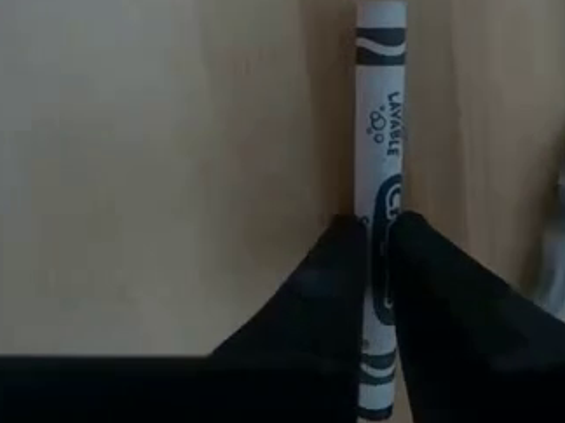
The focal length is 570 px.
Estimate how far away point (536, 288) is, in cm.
11.8
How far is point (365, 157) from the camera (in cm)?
10.1
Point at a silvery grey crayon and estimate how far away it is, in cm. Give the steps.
Position in the image: (382, 14)
Endpoints: (374, 418), (381, 1)
Size in pixels = sqrt((381 - 374)**2 + (418 - 1)**2) = 417 px
True size ~ 7.7 cm
Distance from the camera = focal length * true size / size in pixels = 570 * 7.7 / 417 = 10.5 cm
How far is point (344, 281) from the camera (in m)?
0.076
